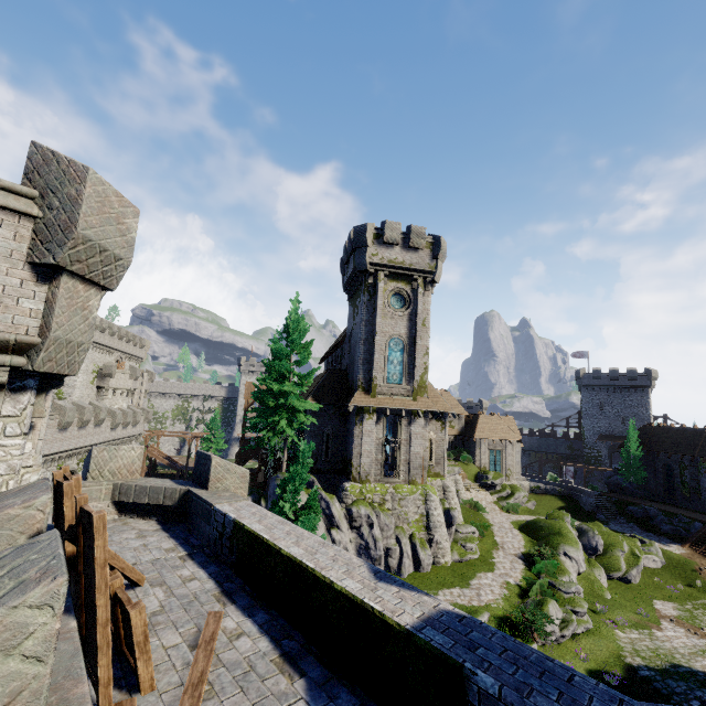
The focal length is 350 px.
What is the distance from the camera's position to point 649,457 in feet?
150

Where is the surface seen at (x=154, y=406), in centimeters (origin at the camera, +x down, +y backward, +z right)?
(1210, -7981, -4477)

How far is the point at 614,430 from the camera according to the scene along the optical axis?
6188cm

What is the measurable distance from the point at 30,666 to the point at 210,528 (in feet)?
20.9

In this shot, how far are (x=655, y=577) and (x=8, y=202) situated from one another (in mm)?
44033

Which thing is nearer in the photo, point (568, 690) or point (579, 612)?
point (568, 690)

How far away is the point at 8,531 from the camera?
478 centimetres

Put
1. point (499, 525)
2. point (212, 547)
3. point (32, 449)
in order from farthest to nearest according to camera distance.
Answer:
point (499, 525)
point (212, 547)
point (32, 449)

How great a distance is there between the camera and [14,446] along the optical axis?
598 cm

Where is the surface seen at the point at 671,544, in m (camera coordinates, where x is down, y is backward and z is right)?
(18.13, -33.44, 30.15)

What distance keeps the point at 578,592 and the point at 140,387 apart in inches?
2428

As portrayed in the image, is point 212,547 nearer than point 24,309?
No

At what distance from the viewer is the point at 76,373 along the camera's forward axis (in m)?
6.62

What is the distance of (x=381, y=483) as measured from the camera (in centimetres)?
2630

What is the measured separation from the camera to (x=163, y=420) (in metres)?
79.8

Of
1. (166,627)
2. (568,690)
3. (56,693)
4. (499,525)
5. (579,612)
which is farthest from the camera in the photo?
(499,525)

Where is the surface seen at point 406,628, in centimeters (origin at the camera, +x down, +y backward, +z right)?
(335, -429, 65)

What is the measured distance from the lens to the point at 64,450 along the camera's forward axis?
30.4 metres

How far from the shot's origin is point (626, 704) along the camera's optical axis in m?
3.34

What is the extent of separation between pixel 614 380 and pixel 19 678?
3045 inches

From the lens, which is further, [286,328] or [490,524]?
[490,524]

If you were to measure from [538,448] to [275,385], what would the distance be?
63438mm

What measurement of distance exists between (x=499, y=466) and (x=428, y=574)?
94.7 ft
